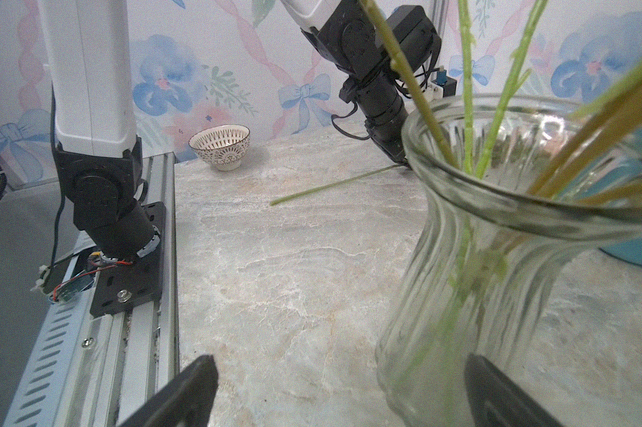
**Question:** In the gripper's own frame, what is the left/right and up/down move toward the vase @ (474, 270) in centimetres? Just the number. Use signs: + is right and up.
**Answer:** [+6.1, +1.5]

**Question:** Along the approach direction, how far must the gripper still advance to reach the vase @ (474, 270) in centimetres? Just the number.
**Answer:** 3.4

